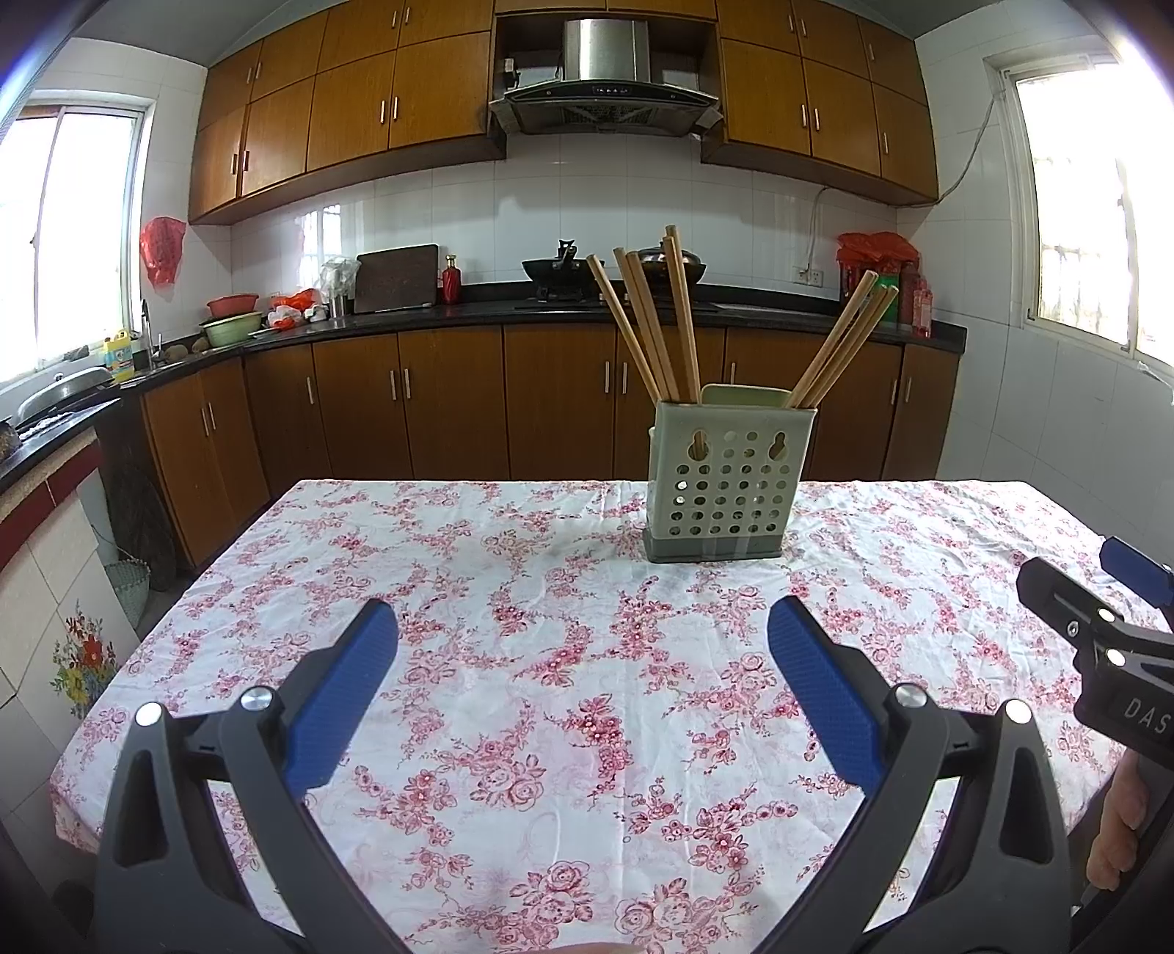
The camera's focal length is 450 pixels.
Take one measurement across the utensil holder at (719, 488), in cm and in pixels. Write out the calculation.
Physical size: about 15.4 cm
Edge pixels: (723, 560), (735, 385)
Size in the image = sqrt((735 - 723)^2 + (560 - 385)^2) = 175 px
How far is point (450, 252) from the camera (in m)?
1.805
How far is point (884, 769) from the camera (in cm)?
5.1
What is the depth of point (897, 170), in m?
1.267
